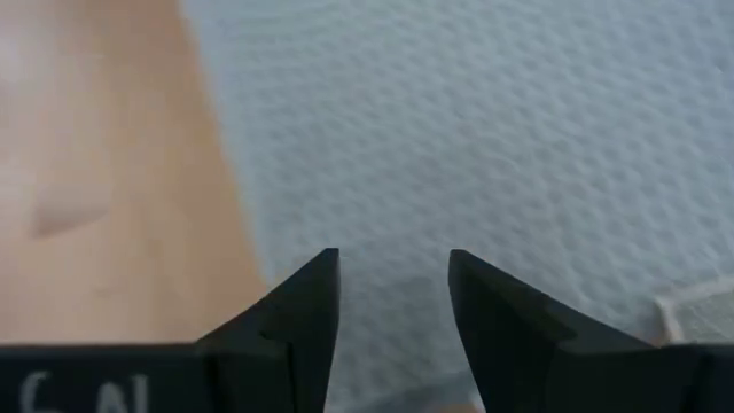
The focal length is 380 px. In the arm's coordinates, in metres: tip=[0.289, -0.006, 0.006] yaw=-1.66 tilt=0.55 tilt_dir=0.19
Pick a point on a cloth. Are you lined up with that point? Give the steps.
Cloth: pixel (482, 127)
Spot straight below the gripper: (405, 270)
Error right in the picture ≈ 0.028 m
Error up in the picture ≈ 0.048 m
Picture right, in the arm's axes = (cos(yaw), sin(yaw)) = (cos(-1.66), sin(-1.66)) = (-0.089, -0.996)
Picture up, in the arm's axes = (-sin(yaw), cos(yaw)) = (0.996, -0.089)
Move = error right * picture right + error up * picture up = 0.028 * (-0.089, -0.996) + 0.048 * (0.996, -0.089) = (0.045, -0.032) m
Goal = tip + move = (0.289, -0.006) + (0.045, -0.032) = (0.334, -0.038) m
Distance to move = sqrt(0.045^2 + (-0.032)^2) = 0.055 m
Lined up (within 0.02 m)? 0.055 >= 0.02, so no
